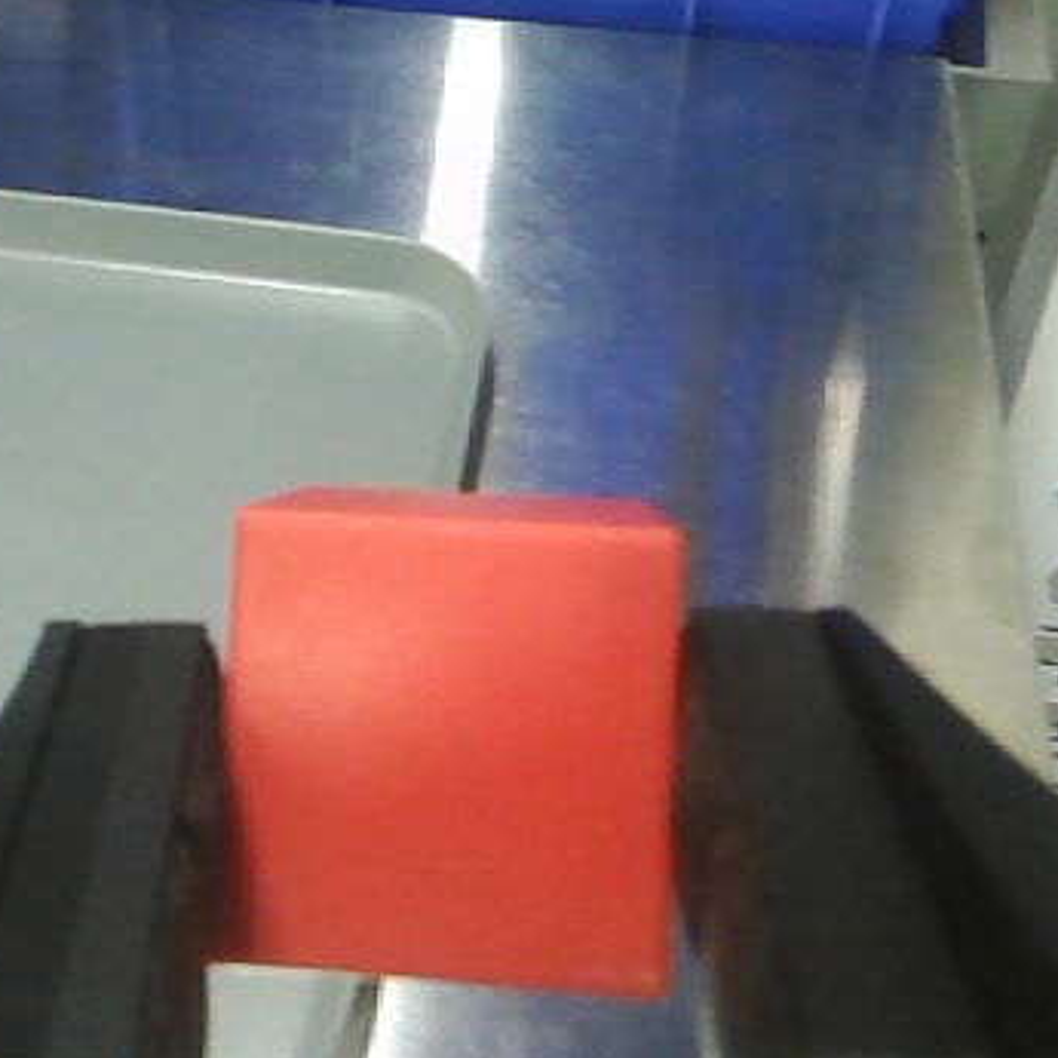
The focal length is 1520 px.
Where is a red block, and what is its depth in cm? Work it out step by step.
Position in the image: (449, 663)
Endpoints: (226, 731), (673, 749)
Size in pixels = sqrt((673 - 226)^2 + (749 - 731)^2) = 447 px
True size: about 3.2 cm
Distance from the camera = focal length * true size / size in pixels = 1520 * 3.2 / 447 = 10.9 cm
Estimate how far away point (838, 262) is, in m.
0.460
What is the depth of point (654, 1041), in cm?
29.2
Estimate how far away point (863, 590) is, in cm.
37.0
